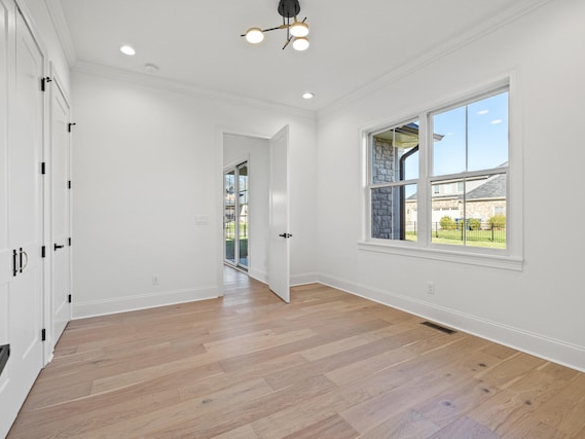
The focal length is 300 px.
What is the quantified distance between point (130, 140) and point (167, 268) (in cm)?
164

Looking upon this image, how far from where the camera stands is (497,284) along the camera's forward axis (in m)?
2.72

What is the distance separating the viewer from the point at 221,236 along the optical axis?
13.4 feet

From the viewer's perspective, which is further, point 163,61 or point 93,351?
point 163,61

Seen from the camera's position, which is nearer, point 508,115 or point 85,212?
point 508,115

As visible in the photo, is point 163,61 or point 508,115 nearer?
point 508,115

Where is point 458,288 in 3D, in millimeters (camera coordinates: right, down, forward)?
(1647, 687, 3005)

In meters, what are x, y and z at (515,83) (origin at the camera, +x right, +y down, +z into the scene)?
(1.91, -1.16, 2.59)

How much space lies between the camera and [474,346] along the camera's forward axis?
261cm

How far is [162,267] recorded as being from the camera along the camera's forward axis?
3.71 metres

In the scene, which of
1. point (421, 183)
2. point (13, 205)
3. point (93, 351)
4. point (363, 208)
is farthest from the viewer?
point (363, 208)

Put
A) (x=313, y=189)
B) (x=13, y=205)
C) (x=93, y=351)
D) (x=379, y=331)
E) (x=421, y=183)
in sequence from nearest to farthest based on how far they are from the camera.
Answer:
1. (x=13, y=205)
2. (x=93, y=351)
3. (x=379, y=331)
4. (x=421, y=183)
5. (x=313, y=189)

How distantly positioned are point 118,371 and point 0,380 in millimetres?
789

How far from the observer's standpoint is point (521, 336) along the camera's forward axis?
2.55 m

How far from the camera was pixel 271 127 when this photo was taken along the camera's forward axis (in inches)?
179

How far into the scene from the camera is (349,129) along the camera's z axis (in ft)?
14.3

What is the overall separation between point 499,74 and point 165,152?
3.64m

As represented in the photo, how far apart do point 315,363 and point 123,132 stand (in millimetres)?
3288

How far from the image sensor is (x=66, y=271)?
2987mm

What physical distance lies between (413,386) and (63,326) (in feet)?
10.5

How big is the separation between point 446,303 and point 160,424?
2.76m

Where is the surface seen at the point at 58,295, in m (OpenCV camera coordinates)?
(-2.15, 0.70, 2.64)

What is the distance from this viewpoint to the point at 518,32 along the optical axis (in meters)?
2.56
